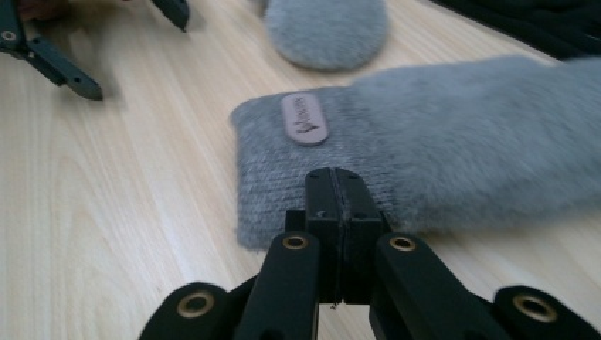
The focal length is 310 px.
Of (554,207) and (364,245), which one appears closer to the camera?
(364,245)

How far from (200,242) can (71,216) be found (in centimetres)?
7.5

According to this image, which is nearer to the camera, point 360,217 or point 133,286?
point 360,217

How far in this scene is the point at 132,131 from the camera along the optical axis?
0.617 feet

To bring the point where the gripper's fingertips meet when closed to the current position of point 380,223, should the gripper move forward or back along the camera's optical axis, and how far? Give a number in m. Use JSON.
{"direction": "back", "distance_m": 0.036}

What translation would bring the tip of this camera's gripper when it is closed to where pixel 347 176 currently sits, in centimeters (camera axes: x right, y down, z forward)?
(0.7, -0.4, -0.8)

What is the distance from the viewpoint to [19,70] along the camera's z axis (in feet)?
0.752

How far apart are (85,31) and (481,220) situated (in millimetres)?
307

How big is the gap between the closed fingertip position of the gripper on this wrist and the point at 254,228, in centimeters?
3.0

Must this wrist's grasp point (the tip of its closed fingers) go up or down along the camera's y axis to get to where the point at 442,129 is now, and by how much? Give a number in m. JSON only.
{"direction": "up", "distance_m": 0.024}

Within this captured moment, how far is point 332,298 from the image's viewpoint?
78 mm

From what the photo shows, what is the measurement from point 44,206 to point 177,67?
4.57 inches

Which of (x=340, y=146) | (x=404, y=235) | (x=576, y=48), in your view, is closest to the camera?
(x=404, y=235)

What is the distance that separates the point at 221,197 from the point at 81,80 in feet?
0.377

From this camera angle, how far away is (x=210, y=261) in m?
0.143

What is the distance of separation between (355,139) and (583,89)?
104 mm

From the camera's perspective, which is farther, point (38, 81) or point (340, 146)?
point (38, 81)

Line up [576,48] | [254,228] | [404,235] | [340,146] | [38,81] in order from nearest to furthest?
[404,235] → [254,228] → [340,146] → [576,48] → [38,81]

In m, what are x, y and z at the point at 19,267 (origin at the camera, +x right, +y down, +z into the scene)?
(-0.137, 0.048, 0.150)

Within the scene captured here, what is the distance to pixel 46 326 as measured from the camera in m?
0.135

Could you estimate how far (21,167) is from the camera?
7.14 inches

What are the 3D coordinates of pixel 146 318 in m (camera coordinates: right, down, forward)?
(-0.066, 0.064, 0.133)

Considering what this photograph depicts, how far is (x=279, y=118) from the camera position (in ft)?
0.516

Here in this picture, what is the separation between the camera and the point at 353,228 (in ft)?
0.248

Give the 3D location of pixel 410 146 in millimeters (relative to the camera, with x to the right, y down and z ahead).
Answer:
(46, -10, 127)

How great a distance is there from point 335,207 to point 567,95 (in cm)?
13.0

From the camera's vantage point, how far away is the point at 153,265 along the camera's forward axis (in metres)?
0.144
